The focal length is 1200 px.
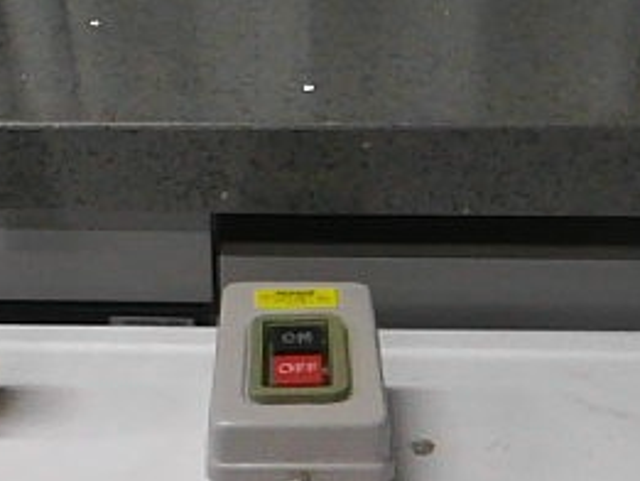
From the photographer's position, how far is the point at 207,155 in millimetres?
490

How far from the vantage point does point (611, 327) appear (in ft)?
1.767

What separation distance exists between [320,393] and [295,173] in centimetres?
13.5

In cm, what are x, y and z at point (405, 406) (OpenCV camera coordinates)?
(3.3, 6.4, 47.3)

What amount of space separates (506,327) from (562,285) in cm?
3.0

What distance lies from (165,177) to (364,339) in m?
0.126

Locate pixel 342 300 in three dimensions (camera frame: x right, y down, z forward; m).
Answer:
(0.008, 0.022, 0.441)

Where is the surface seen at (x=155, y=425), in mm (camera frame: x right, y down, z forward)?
(-63, 71, 456)

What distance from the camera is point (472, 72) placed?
55.5 cm

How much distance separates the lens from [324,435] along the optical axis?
0.371m

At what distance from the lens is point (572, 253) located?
52.5 centimetres

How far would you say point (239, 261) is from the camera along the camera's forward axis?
0.527 metres

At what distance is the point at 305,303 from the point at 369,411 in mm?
73

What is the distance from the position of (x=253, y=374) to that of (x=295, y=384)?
0.015 m

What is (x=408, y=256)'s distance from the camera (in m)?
0.525

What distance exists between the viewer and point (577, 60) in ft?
1.871

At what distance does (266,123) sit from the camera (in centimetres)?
49.1
